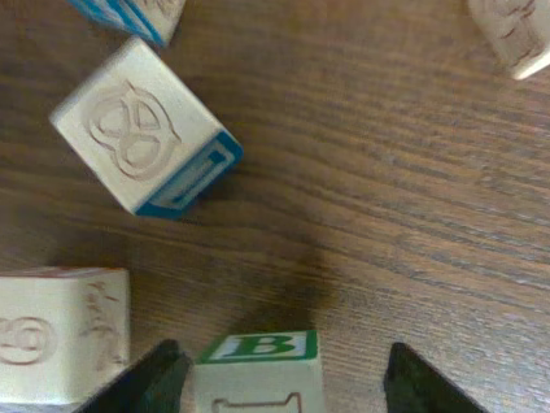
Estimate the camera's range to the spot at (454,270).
12.2 centimeters

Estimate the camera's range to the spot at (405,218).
12.5 centimeters

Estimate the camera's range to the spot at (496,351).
12.0 centimeters

